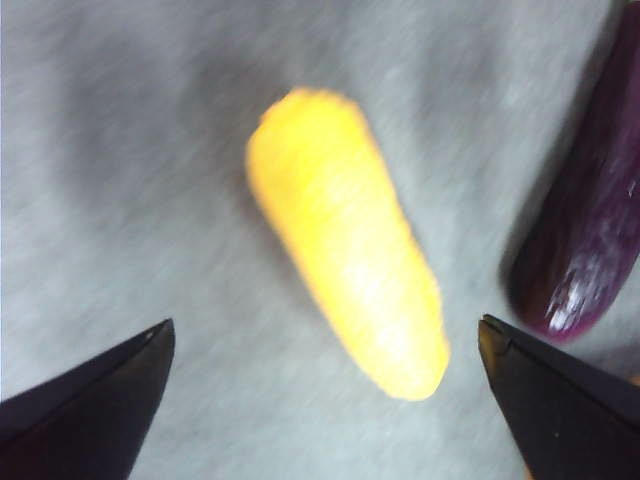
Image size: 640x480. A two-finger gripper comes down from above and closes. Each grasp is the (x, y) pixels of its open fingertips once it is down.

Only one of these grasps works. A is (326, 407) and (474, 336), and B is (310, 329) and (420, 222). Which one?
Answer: B

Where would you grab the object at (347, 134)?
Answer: [[285, 288], [418, 216]]

